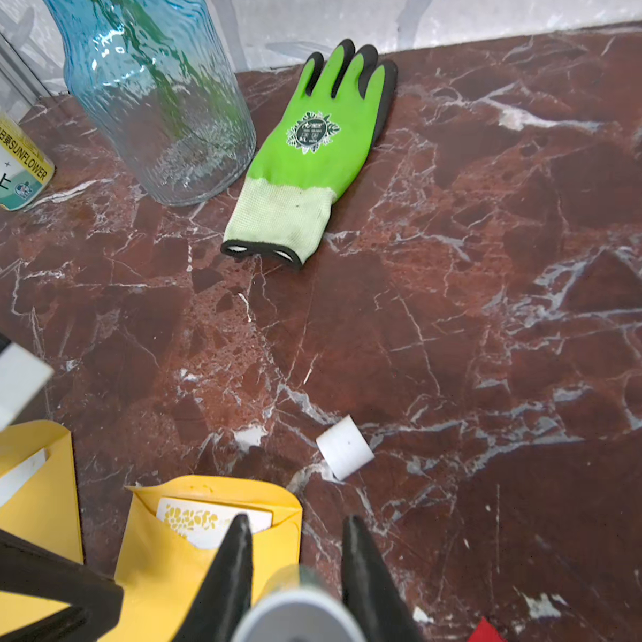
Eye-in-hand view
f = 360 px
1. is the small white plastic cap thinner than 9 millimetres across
No.
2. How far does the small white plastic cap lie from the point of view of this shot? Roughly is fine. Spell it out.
One hundred eighty-three millimetres.
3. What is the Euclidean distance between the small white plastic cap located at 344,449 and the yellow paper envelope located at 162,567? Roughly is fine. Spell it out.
One hundred twenty-three millimetres.
